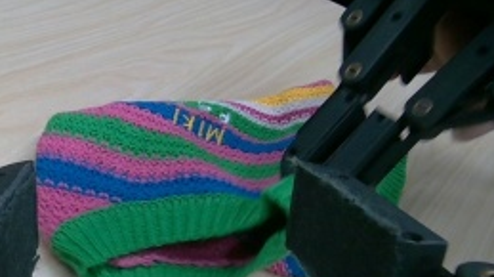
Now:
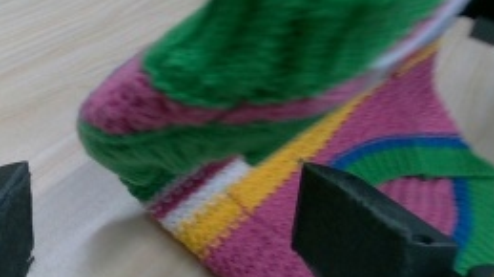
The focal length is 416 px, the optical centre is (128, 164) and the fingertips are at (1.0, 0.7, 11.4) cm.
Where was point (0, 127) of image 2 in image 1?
[52, 95]
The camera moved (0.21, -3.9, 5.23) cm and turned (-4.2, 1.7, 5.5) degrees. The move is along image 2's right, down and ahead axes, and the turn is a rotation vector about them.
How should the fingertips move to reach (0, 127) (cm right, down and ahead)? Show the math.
Same point in image 1: (52, 95)
Lens distortion: small
Corrected for the turn = (52, 95) rotated by (4.2, -1.7, -5.5) degrees = (30, 71)
Disparity in y = 71 − 127 = -56 px
Pixels from centre = 71 − 164 = -93 px
Depth = (focal length × move down − pixels from centre × move ahead) ÷ disparity = (416 × (-3.9) − (-93) × 5.23) ÷ (-56) = (-1622.4 − (-486.39)) ÷ (-56) = -1136.01 ÷ (-56) = 20.3 cm
Right of the camera = (x − centre x) × depth ÷ focal length = (0 − 128) × 20.3 ÷ 416 = -6.2 cm
Down from the camera = (y − centre y) × depth ÷ focal length = (127 − 164) × 20.3 ÷ 416 = -1.8 cm
From the fingertips = (right, down, depth) − fingertips = (-6.2, -1.8, 20.3) − (1.0, 0.7, 11.4) = (-7.2, -2.5, 8.9) cm
Between the fingers? no
